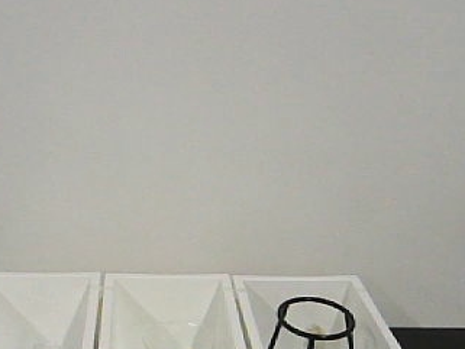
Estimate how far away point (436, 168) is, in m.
0.893
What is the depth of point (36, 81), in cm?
83.9
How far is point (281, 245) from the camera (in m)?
0.924
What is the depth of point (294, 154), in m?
0.874
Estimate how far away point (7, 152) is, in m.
0.874
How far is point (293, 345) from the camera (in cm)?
90.0
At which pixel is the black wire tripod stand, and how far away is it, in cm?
(351, 314), 84.1 cm
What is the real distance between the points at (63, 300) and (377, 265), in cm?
41.5
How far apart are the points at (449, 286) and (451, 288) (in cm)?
0.5
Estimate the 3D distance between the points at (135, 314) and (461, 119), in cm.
46.3
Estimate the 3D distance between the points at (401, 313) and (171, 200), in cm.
35.8
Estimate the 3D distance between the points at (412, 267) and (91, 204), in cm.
43.1
